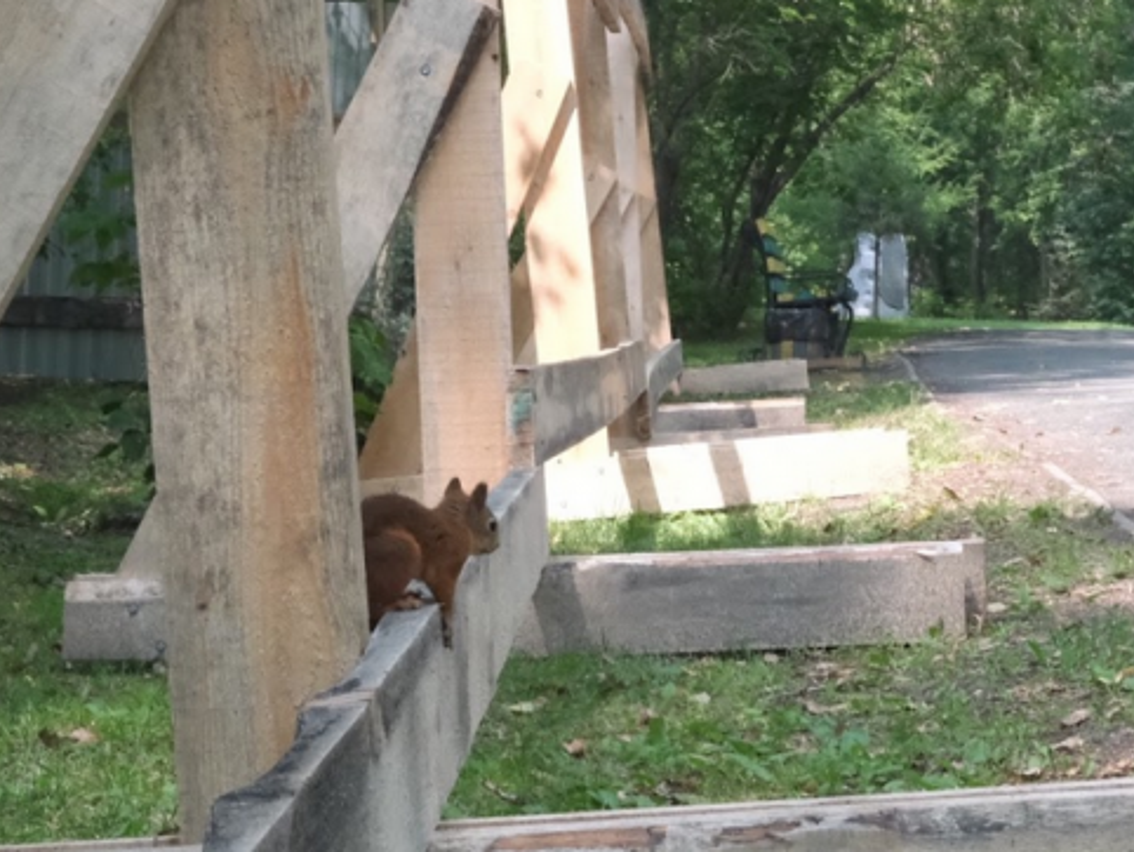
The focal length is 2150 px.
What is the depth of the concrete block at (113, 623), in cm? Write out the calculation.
Endpoints: (62, 620), (165, 620)
True size ≈ 29.0 cm
Size in pixels = 165 − 62 = 103 px
Distance from the camera = focal length × true size ÷ size in pixels = 2150 × 29.0 ÷ 103 = 605.3 cm
